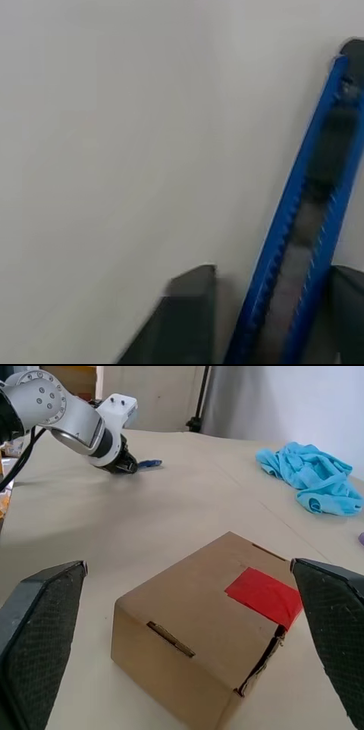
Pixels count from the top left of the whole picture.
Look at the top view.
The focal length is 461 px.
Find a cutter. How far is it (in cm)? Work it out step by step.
Pixel: (309, 253)
Opposite edges: (256, 265), (323, 286)
Size in pixels = √((323 − 256)² + (286 − 265)²) = 70 px
True size ≈ 1.4 cm
Depth = focal length × true size / size in pixels = 461 × 1.4 / 70 = 9.2 cm
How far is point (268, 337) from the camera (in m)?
0.09
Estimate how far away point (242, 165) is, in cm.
11.2
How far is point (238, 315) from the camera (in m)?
0.10
